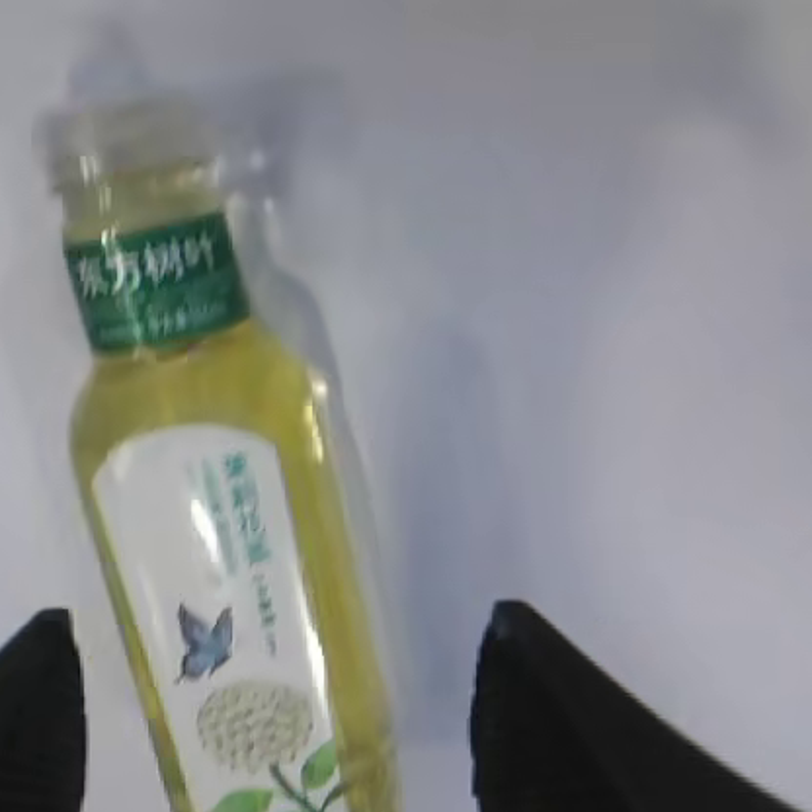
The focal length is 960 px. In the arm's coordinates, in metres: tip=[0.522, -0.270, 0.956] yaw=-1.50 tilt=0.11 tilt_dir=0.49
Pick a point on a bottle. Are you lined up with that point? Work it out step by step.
Bottle: pixel (219, 506)
Going straight down, the gripper lands at: (286, 388)
Gap right in the image: about -0.016 m
Gap up in the image: about -0.023 m
Image right, in the arm's axes = (cos(yaw), sin(yaw)) = (cos(-1.50), sin(-1.50)) = (0.071, -0.997)
Image up, in the arm's axes = (-sin(yaw), cos(yaw)) = (0.997, 0.071)
Move = gap right * image right + gap up * image up = -0.016 * (0.071, -0.997) + (-0.023) * (0.997, 0.071) = (-0.024, 0.014) m
New position = tip + move = (0.522, -0.270) + (-0.024, 0.014) = (0.498, -0.256) m
Length of the move = sqrt((-0.024)^2 + 0.014^2) = 0.028 m
Lined up (within 0.02 m)? 0.028 >= 0.02, so no
